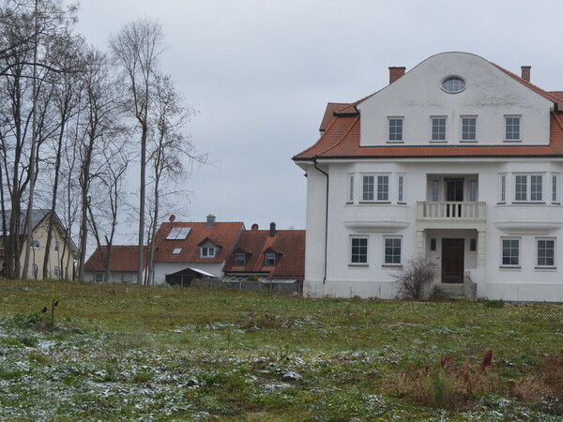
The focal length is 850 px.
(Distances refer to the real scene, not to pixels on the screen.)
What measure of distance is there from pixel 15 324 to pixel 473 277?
25849 millimetres

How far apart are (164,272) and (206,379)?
59884 millimetres

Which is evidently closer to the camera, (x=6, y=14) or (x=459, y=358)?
(x=459, y=358)

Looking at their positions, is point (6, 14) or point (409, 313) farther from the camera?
point (6, 14)

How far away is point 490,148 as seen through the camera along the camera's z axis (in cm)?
3769

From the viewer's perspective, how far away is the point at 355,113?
41.3 m

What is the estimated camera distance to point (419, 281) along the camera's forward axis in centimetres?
3657

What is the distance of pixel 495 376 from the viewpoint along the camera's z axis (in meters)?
11.6

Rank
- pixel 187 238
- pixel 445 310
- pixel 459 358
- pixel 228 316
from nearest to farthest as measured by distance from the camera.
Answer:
1. pixel 459 358
2. pixel 228 316
3. pixel 445 310
4. pixel 187 238

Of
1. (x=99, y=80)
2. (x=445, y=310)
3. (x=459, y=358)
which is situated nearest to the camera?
(x=459, y=358)

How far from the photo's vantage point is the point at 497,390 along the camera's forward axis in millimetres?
11028

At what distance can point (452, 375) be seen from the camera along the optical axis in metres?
10.8

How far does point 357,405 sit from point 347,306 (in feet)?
52.6

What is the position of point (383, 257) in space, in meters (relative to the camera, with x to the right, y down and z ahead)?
(4.63, 2.12, 38.47)

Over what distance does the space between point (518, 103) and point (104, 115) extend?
23.3 metres

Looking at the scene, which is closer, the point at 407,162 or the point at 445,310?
the point at 445,310

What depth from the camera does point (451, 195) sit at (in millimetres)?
39556

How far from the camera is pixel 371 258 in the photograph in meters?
38.6

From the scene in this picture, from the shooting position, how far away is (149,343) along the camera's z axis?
13.9m

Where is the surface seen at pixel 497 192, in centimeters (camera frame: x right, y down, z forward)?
(962, -81, 3740)

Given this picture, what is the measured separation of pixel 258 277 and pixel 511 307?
117ft

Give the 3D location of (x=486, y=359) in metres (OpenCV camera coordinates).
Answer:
(2.84, 2.06, 11.65)

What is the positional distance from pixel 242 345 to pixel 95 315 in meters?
5.68
